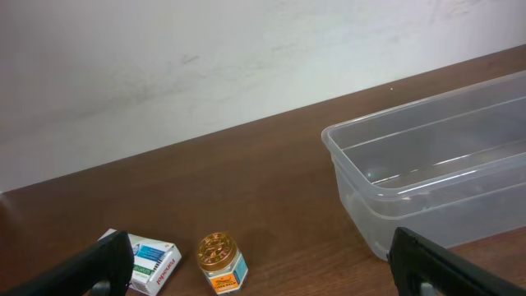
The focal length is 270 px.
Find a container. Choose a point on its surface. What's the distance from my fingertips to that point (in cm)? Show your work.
Where the fingertips would meet: at (261, 243), depth ≈ 9.5 cm
Container: at (428, 155), depth ≈ 34.7 cm
Ahead = object depth - fingertip depth = 34.7 - 9.5 = 25.2 cm
Right of the fingertips ≈ 21.6 cm
Down from the fingertips ≈ -2.5 cm
Total distance = √(ahead² + right² + down²) = √(25.2² + 21.6² + (-2.5)²) = 33.3 cm
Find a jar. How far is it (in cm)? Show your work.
Location: (219, 257)
Opposite edges: (204, 271), (241, 253)
Span in the image = √((241 - 204)² + (271 - 253)²) = 41 px
Physical span ≈ 3.9 cm
Depth = focal length × physical span / span in the image = 270 × 3.9 / 41 = 25.7 cm
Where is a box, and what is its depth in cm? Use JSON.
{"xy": [156, 253], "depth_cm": 30.2}
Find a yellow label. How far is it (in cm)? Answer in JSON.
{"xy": [225, 283], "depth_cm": 26.2}
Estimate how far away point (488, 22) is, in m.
0.624
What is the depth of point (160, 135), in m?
0.612
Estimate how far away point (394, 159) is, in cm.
34.3
